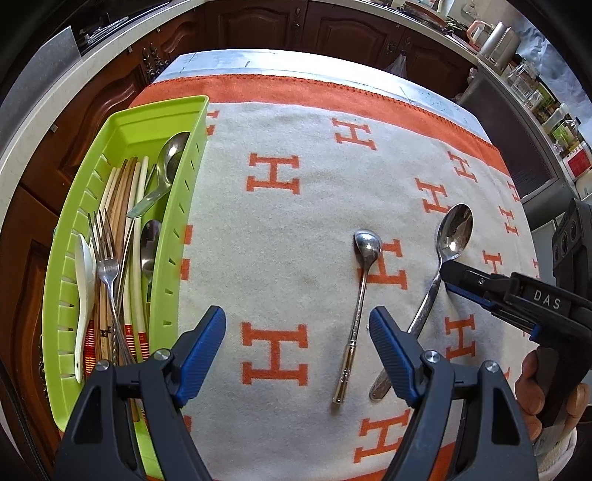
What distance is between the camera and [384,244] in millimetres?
185

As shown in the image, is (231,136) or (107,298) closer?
(107,298)

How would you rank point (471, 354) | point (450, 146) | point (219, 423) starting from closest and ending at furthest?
point (219, 423)
point (471, 354)
point (450, 146)

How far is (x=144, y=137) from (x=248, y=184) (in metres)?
0.14

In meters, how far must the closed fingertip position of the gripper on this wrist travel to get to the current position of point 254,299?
0.04

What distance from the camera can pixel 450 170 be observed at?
0.773ft

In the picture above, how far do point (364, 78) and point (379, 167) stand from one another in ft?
0.72

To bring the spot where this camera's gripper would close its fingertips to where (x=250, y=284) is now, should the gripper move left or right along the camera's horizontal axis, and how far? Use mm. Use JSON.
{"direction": "left", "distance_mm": 32}

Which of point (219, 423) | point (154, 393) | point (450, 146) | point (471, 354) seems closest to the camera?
point (154, 393)

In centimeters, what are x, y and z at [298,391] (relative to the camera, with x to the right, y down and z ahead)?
(0.3, 9.9, 14.0)

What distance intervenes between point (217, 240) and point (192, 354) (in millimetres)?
106

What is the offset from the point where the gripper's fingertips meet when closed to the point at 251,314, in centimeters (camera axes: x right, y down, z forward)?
(-3.0, 1.0, 2.4)

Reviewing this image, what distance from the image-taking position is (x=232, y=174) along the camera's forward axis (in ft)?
0.62

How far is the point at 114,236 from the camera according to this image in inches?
5.88

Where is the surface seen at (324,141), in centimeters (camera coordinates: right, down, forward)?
(3.1, -11.4, 21.5)

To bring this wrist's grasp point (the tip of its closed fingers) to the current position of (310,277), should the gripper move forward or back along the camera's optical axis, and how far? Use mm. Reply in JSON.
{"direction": "forward", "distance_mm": 38}

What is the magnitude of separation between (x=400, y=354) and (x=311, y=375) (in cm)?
8.9

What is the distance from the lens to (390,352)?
8.4 centimetres

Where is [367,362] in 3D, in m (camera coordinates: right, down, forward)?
(0.056, 0.084, 0.152)

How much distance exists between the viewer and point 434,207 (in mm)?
208

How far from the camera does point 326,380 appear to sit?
0.476 feet

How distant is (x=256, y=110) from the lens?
0.724 ft

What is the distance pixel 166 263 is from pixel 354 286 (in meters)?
0.14

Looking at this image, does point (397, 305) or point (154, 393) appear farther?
point (397, 305)

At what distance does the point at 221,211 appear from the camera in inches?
6.95

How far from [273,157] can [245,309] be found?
13.7cm

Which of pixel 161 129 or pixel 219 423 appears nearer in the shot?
pixel 219 423
